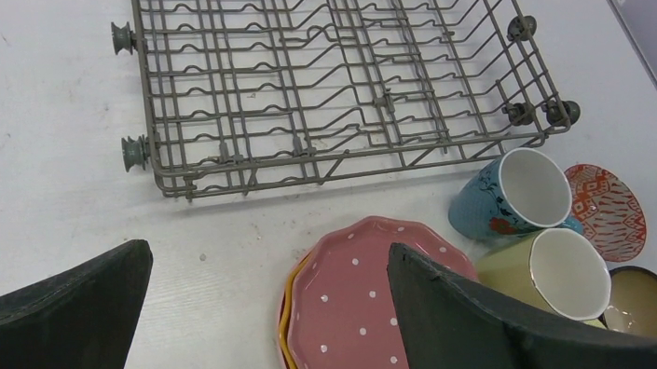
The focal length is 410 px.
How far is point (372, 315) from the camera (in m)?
0.365
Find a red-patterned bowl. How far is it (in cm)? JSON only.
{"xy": [606, 208], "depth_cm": 49.2}
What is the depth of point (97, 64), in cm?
44.3
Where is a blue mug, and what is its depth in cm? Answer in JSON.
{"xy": [497, 198], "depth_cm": 38.1}
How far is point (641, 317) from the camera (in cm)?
44.8
